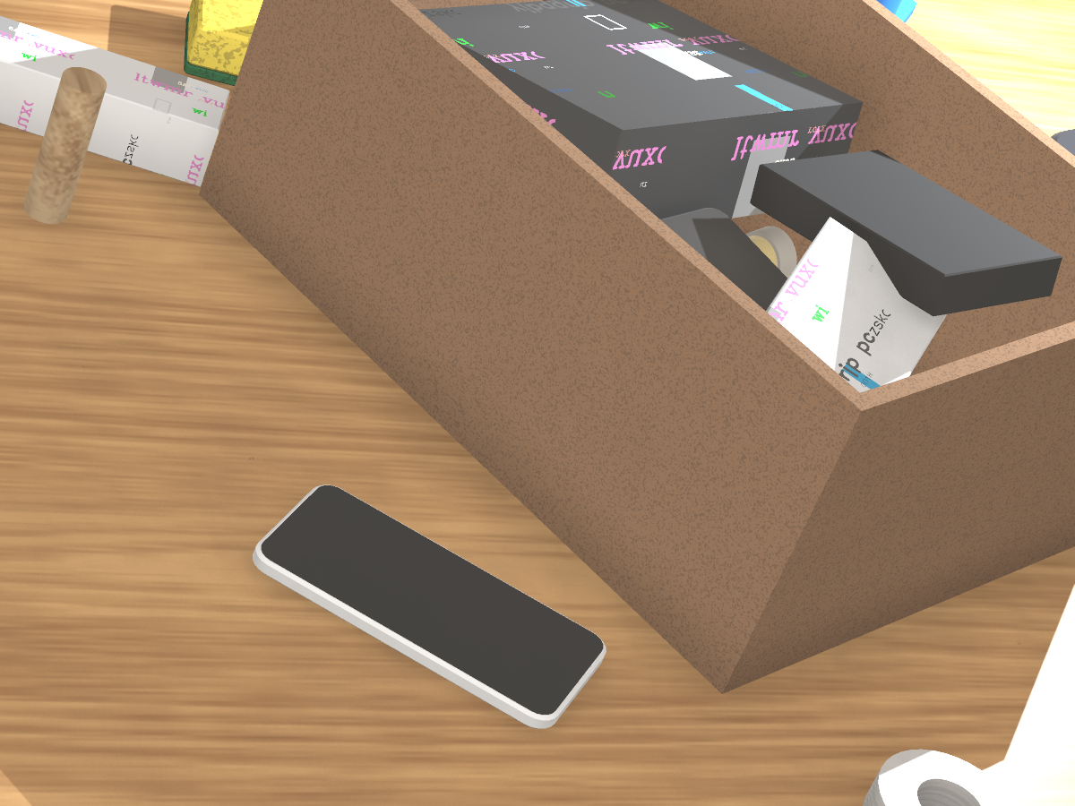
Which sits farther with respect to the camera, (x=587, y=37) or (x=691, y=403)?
(x=587, y=37)

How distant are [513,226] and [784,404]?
0.569ft

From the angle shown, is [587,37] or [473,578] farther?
[587,37]

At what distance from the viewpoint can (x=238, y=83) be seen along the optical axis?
64.92 inches

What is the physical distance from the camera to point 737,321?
4.757ft

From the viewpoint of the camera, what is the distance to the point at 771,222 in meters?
1.808

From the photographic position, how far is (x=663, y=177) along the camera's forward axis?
1.617 meters

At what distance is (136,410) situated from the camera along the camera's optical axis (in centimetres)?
152.7

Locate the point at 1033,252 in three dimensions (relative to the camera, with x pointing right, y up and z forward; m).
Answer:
(0.244, 0.074, 1.607)

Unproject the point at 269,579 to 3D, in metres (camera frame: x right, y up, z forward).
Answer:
(-0.120, -0.079, 1.461)

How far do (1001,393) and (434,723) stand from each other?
12.11 inches

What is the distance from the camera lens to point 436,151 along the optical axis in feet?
5.118

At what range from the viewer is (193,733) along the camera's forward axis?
1.366 m

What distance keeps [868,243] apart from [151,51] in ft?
1.428

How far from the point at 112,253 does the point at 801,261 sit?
34.1 cm

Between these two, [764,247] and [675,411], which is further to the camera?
[764,247]

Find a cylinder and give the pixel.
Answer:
(64,145)

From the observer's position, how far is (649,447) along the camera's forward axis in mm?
1504
